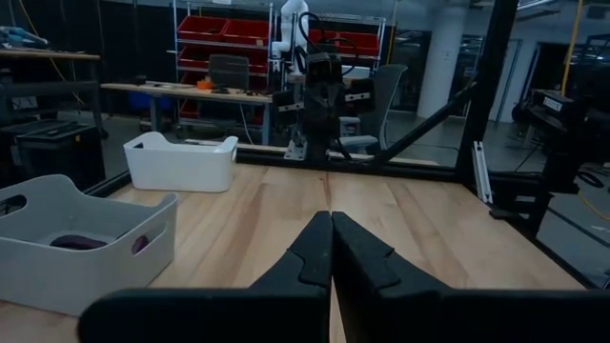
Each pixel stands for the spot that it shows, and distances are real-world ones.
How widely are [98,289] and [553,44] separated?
6182mm

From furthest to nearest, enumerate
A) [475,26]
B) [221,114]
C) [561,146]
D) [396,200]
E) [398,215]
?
[475,26]
[221,114]
[561,146]
[396,200]
[398,215]

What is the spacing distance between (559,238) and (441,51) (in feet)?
11.134

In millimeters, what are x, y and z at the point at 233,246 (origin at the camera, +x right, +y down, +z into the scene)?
(-102, 98, 423)

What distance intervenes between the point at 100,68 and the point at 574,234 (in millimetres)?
4969

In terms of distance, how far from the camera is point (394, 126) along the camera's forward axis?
4.725 metres

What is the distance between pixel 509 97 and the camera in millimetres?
4794

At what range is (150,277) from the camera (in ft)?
1.114

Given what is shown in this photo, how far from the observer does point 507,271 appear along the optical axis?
1.374 ft

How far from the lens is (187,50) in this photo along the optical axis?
11.945ft

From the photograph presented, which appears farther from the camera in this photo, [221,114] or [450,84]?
[450,84]

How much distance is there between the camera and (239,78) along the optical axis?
3.341 metres

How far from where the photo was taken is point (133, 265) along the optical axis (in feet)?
1.004

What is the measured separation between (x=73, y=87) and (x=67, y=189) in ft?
12.176

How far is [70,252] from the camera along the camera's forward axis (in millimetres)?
257

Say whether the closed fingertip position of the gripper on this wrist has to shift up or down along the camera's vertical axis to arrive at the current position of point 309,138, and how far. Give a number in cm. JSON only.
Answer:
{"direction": "up", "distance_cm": 10.8}

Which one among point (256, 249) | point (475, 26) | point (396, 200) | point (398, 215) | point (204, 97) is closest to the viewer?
point (256, 249)

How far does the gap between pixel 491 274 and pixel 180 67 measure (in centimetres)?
385.5

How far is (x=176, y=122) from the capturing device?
377.5 centimetres

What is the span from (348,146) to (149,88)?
85.67 inches

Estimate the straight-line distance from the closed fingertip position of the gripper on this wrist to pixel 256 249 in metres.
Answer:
0.333

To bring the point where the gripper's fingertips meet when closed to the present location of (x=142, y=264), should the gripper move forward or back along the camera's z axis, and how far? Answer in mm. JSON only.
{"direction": "forward", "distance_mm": 210}

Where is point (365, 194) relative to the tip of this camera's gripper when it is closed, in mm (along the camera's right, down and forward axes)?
(110, 22, 528)

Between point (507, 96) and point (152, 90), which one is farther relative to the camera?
point (507, 96)

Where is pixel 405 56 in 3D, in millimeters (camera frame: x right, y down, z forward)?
(1503, -1814, 4710)

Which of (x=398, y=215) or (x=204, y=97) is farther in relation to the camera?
(x=204, y=97)

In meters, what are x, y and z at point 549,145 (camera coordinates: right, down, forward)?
(0.598, -0.074, 0.754)
